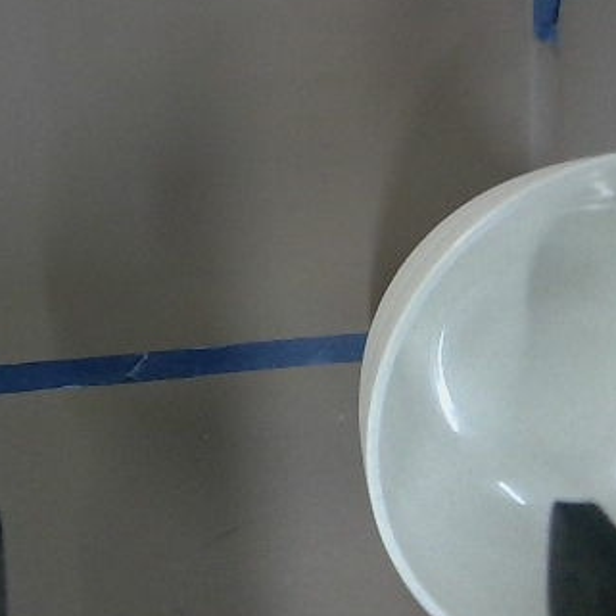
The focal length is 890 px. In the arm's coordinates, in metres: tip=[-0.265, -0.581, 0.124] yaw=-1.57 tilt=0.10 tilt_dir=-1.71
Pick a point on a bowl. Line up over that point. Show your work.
Bowl: at (593, 334)
Spot straight below the gripper: (201, 329)
Offset right in the image ≈ 0.132 m
Offset up in the image ≈ -0.007 m
Image right, in the arm's axes = (cos(yaw), sin(yaw)) = (cos(-1.57), sin(-1.57)) = (0.001, -1.000)
Image up, in the arm's axes = (-sin(yaw), cos(yaw)) = (1.000, 0.001)
Move = offset right × image right + offset up × image up = 0.132 × (0.001, -1.000) + (-0.007) × (1.000, 0.001) = (-0.007, -0.132) m
Goal = tip + move = (-0.265, -0.581) + (-0.007, -0.132) = (-0.272, -0.713) m
Distance to move = √((-0.007)² + (-0.132)²) = 0.132 m
Lined up already (within 0.02 m)? 0.132 ≥ 0.02, so no
